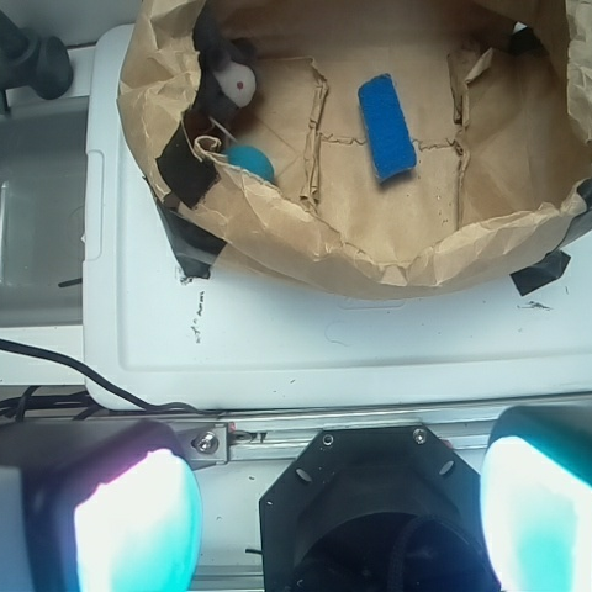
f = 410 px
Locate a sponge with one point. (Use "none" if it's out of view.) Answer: <387, 127>
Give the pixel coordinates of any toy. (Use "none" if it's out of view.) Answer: <236, 77>
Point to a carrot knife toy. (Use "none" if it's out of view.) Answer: none
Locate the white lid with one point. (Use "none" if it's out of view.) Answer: <381, 339>
